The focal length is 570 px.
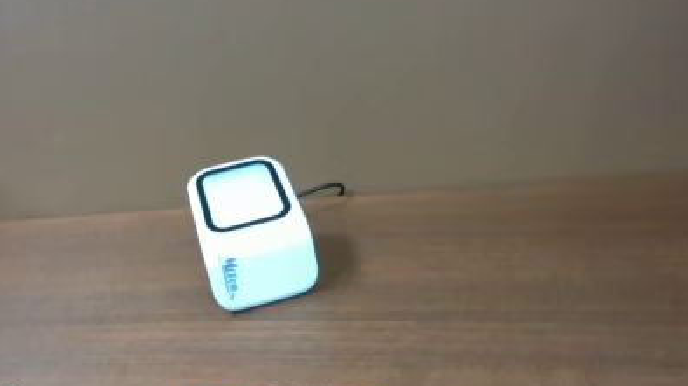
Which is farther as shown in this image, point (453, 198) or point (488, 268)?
point (453, 198)

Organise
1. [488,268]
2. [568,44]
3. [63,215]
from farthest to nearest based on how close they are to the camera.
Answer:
[63,215]
[568,44]
[488,268]

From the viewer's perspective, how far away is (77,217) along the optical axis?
2.257 feet

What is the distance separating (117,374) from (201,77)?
13.10 inches

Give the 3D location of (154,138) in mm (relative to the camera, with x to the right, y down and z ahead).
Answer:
(-221, -63, 647)

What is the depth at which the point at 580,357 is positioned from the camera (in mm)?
367

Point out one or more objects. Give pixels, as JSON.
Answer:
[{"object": "thin cable", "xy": [332, 189]}]

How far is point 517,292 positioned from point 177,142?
1.340 ft

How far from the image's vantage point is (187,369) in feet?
1.303

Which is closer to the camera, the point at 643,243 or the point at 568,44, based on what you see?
the point at 643,243

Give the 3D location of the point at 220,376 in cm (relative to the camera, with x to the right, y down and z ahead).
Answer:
(-8.7, 12.9, 38.8)

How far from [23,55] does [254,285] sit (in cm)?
40.5

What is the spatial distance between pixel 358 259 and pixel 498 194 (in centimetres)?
17.7

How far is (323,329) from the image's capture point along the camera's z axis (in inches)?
16.68

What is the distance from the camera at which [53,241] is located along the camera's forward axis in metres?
0.631

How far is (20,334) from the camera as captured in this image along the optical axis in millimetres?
462

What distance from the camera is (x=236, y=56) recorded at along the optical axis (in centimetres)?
59.4

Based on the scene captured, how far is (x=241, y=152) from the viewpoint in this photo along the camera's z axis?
64.3 centimetres
